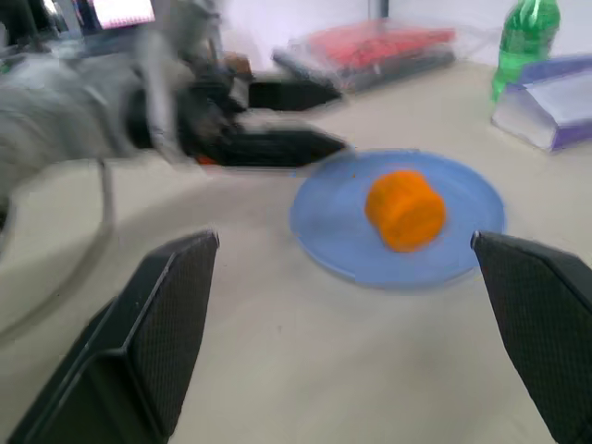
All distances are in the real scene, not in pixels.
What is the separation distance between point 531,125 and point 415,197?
24.5 centimetres

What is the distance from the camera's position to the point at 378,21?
78.9cm

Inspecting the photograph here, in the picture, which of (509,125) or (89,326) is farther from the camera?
(509,125)

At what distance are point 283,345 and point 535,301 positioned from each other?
21.8cm

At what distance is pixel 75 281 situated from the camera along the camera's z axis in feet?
1.14

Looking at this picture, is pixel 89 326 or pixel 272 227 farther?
pixel 272 227

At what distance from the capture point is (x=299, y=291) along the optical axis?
12.06 inches

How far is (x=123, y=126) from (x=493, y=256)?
23.8 centimetres

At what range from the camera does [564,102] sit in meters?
0.42

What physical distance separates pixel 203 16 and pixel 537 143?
1.340 ft

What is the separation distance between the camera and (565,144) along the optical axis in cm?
42.8

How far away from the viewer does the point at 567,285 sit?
67 millimetres

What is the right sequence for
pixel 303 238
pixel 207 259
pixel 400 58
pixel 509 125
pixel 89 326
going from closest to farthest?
pixel 89 326
pixel 207 259
pixel 303 238
pixel 509 125
pixel 400 58

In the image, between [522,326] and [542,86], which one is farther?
[542,86]

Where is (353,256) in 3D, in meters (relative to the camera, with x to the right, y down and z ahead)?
(0.054, 0.031, 0.322)

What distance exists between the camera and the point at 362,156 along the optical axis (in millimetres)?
428

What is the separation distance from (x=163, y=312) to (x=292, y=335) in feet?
0.73

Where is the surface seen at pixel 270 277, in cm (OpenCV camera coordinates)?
(-2.0, 4.9, 32.1)

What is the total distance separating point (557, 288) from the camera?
6.8 centimetres

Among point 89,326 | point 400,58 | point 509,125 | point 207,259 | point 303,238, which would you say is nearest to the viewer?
point 89,326

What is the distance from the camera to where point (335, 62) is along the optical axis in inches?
25.34

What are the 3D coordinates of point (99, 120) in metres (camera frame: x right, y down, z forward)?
(-0.129, -0.067, 0.241)

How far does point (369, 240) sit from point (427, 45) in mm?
532
